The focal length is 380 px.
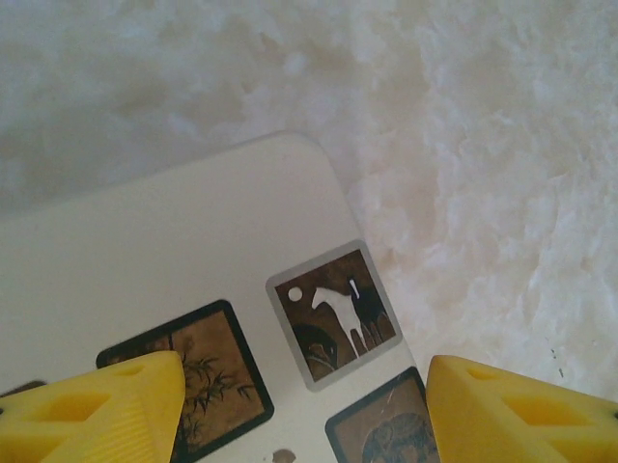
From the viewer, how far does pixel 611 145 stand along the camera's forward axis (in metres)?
0.31

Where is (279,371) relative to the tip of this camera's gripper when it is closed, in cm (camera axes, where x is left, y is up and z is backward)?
(0.8, -0.8, -2.2)

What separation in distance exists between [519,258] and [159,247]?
0.808ft

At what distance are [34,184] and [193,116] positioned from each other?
0.275 feet

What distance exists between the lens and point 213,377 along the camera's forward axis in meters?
0.11

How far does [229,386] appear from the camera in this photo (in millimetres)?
111

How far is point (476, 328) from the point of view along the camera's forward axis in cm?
24.4

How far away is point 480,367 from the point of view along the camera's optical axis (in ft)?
0.27

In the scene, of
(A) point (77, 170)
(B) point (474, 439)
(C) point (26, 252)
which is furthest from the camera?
(A) point (77, 170)

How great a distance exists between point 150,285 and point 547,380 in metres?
0.27

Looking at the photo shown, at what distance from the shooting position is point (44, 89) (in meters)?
0.18

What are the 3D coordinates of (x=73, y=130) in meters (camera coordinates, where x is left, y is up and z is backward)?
(0.113, 0.051, -0.186)

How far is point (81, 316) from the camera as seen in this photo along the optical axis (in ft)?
0.33

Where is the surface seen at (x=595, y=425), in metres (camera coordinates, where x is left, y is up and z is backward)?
(-0.047, -0.031, -0.061)

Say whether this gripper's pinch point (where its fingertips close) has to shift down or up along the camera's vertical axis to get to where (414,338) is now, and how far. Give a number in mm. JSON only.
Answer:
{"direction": "down", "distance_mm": 28}

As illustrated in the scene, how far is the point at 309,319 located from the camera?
0.12 metres

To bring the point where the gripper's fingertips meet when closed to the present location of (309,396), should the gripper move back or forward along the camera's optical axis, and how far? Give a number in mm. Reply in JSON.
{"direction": "forward", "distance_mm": 24}

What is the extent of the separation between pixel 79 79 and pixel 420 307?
0.23 m

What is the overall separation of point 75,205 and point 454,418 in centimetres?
10.9

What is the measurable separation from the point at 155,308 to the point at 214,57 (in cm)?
16.2

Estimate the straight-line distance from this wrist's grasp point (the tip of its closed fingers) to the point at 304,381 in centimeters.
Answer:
2.7

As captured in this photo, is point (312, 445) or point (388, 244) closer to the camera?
point (312, 445)

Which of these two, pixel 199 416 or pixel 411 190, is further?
pixel 411 190

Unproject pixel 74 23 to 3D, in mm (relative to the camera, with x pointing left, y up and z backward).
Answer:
(117, 109, -193)

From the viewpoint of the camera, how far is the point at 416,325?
0.757 feet

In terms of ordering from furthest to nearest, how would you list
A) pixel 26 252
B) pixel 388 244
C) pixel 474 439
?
pixel 388 244 → pixel 26 252 → pixel 474 439

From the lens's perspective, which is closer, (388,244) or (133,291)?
(133,291)
